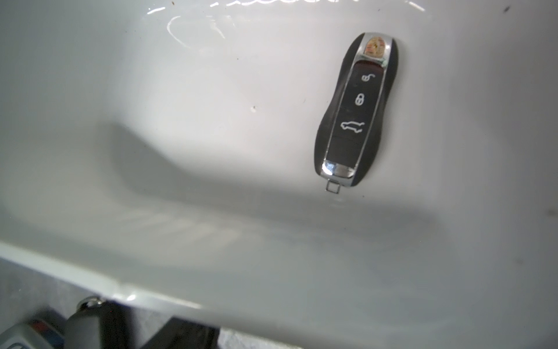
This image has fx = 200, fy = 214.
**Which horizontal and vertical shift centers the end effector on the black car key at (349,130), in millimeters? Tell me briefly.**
The move is 31 millimeters right and 60 millimeters up.

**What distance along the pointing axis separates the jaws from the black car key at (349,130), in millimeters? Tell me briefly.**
Around 35 millimeters to go.

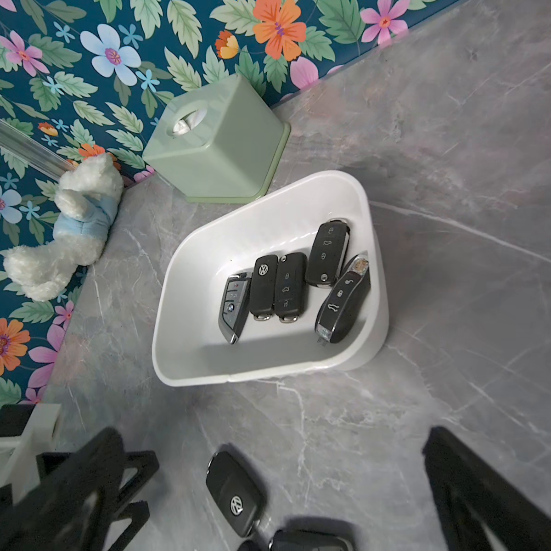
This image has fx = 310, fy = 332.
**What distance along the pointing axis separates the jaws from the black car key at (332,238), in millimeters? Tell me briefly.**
Around 218 millimeters to go.

